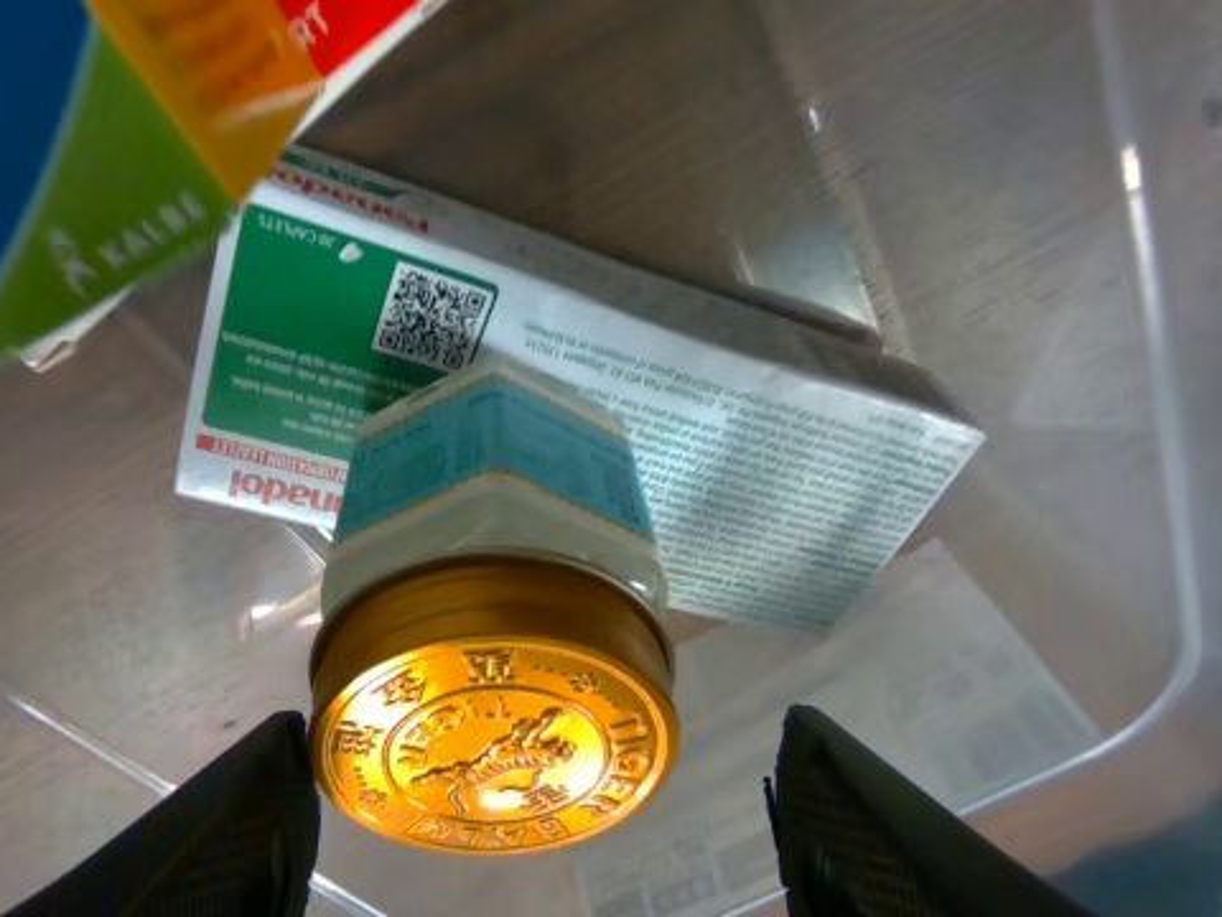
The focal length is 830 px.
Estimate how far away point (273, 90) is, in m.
0.069
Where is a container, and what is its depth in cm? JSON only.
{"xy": [495, 727], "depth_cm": 8.6}
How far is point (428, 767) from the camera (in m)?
0.089
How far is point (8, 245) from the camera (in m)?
0.048
